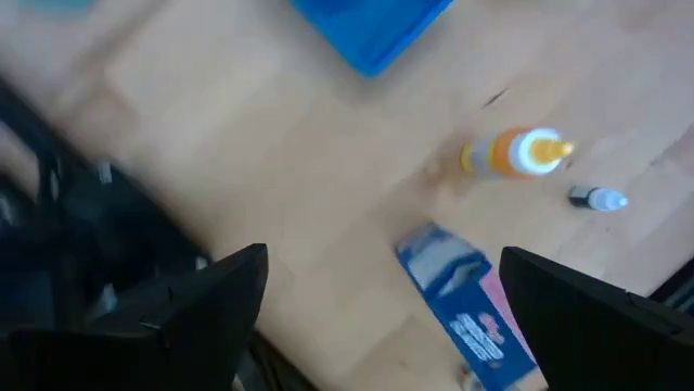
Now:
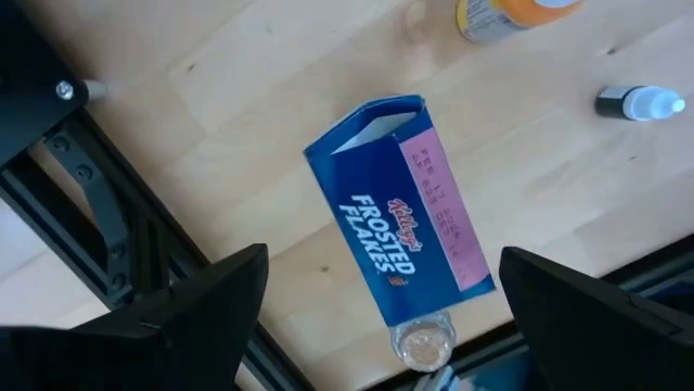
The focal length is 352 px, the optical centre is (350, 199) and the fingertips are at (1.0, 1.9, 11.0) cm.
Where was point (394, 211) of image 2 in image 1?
[483, 321]
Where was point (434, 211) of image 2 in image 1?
[506, 316]
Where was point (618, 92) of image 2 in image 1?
[583, 193]
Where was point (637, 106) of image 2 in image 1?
[597, 203]
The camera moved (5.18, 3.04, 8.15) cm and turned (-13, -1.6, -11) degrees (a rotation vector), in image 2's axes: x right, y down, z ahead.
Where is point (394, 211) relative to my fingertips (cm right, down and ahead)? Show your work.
Same point in image 1: (483, 321)
Lens distortion: small
Corrected for the turn = (483, 321) rotated by (13, 1.6, 11) degrees = (469, 260)
Parallax in x = 469 - 394 = 75 px
Pixels from centre = 469 - 350 = 119 px
Depth = (focal length * move right - pixels from centre * move ahead) / parallax = (352 * 5.18 - 119 * 8.15) / 75 = (1823.36 - 969.85) / 75 = 853.51 / 75 = 11.4 cm
Right of the camera = (x - centre x) * depth / focal length = (394 - 350) * 11.4 / 352 = 1.4 cm
Down from the camera = (y - centre y) * depth / focal length = (211 - 199) * 11.4 / 352 = 0.4 cm
From the fingertips = (right, down, depth) - fingertips = (1.4, 0.4, 11.4) - (1.0, 1.9, 11.0) = (0.4, -1.5, 0.4) cm
Between the fingers? maybe
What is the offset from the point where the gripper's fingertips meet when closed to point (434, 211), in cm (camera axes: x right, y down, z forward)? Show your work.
Same point in image 1: (506, 316)
Lens distortion: small
Corrected for the turn = (506, 316) rotated by (13, 1.6, 11) degrees = (492, 260)
Parallax in x = 492 - 434 = 58 px
Pixels from centre = 492 - 350 = 142 px
Depth = (focal length * move right - pixels from centre * move ahead) / parallax = (352 * 5.18 - 142 * 8.15) / 58 = (1823.36 - 1157.3) / 58 = 666.06 / 58 = 11.5 cm
Right of the camera = (x - centre x) * depth / focal length = (434 - 350) * 11.5 / 352 = 2.7 cm
Down from the camera = (y - centre y) * depth / focal length = (211 - 199) * 11.5 / 352 = 0.4 cm
From the fingertips = (right, down, depth) - fingertips = (2.7, 0.4, 11.5) - (1.0, 1.9, 11.0) = (1.7, -1.5, 0.5) cm
Between the fingers? maybe
